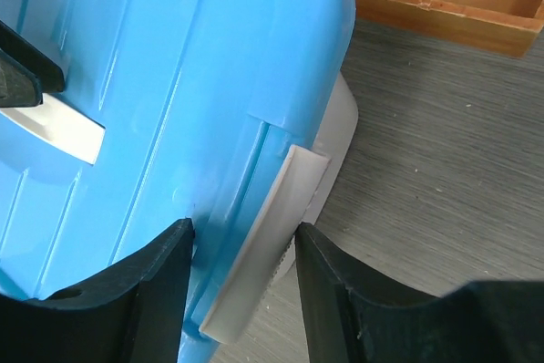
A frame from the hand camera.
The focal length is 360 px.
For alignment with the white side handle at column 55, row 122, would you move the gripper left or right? Left, that's it.
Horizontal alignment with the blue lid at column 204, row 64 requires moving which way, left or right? Left, judging by the image.
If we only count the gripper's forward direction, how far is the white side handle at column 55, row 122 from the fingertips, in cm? Looks like 6.7 centimeters.
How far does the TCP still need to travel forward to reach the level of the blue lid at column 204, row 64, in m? Looks like 0.053 meters.
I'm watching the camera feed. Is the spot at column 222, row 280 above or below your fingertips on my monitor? In the image, the spot at column 222, row 280 is below the fingertips.
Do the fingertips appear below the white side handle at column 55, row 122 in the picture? Yes.
